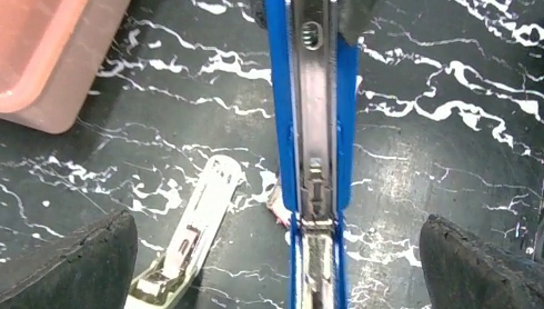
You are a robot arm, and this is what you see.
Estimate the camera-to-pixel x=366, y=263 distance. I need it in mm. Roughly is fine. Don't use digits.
Four hundred two millimetres.
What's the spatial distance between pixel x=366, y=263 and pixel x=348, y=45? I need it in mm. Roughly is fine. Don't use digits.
Two hundred seventy-four millimetres.
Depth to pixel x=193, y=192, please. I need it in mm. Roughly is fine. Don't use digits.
Four hundred eight millimetres.
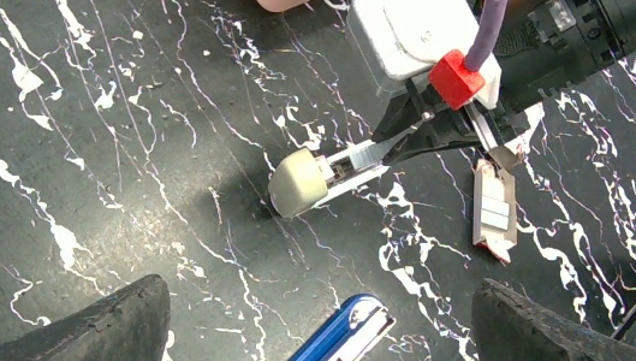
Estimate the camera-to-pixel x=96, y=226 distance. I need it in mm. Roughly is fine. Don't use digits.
Three hundred thirty-three millimetres.
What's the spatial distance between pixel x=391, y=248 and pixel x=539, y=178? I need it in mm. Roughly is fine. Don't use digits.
One hundred eighty-eight millimetres.
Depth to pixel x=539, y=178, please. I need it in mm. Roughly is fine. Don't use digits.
Five hundred three millimetres.
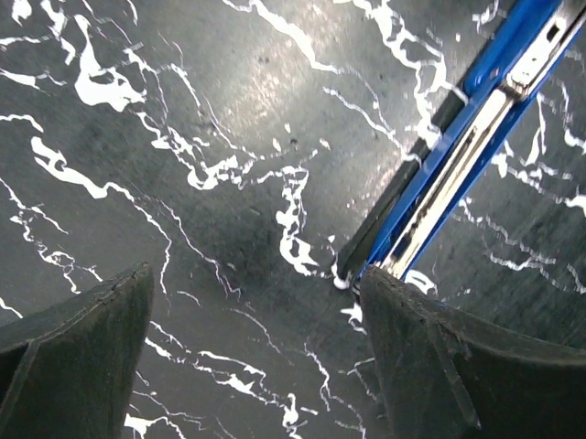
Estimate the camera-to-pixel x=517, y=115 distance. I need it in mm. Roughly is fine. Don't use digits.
Two hundred thirty millimetres.
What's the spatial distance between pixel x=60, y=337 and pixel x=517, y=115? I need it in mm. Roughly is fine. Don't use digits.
Two hundred forty-five millimetres.
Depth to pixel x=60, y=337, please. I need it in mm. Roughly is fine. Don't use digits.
Seventy-seven millimetres.
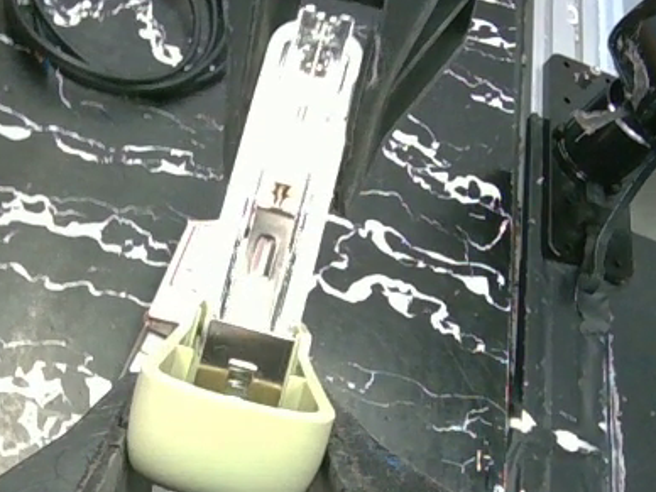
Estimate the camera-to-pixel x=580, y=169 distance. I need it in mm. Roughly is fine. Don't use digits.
Five hundred sixty-five millimetres.
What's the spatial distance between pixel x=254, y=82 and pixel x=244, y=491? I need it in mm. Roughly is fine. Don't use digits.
One hundred forty-five millimetres.
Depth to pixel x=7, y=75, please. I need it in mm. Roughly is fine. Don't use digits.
Four hundred forty-four millimetres.
